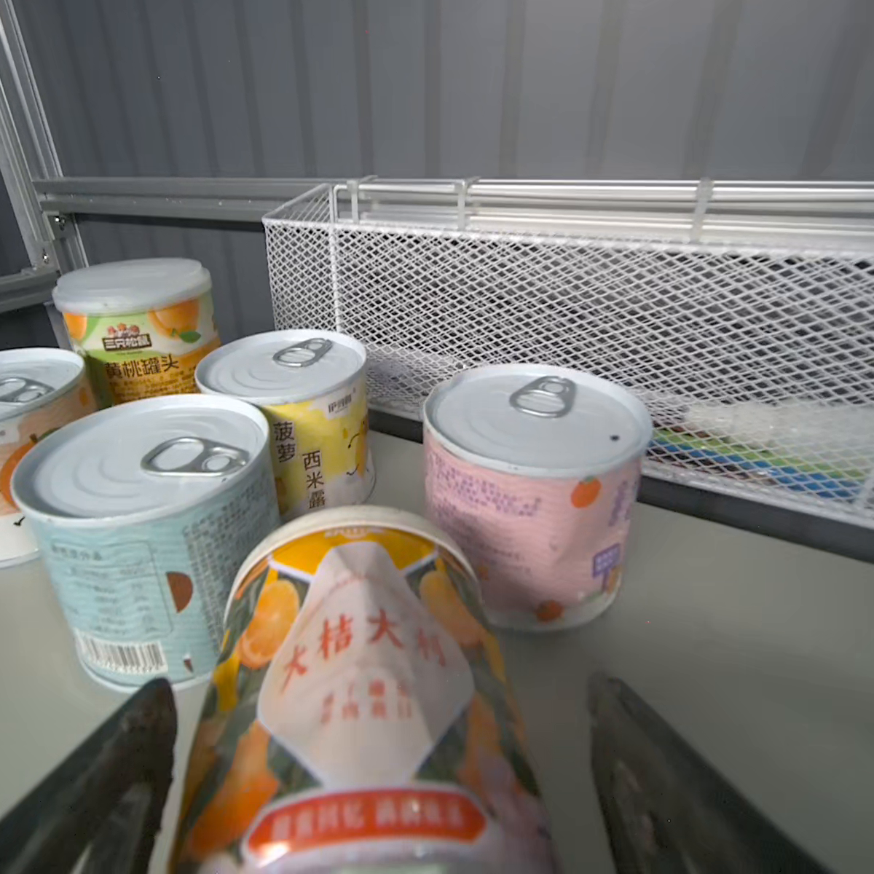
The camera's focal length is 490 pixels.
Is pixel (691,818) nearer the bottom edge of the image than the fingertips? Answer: Yes.
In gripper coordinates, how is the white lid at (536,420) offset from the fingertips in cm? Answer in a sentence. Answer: It's 5.3cm to the right, 1.3cm up and 8.9cm forward.
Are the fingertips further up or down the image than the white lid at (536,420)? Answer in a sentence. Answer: The fingertips are further down in the image.
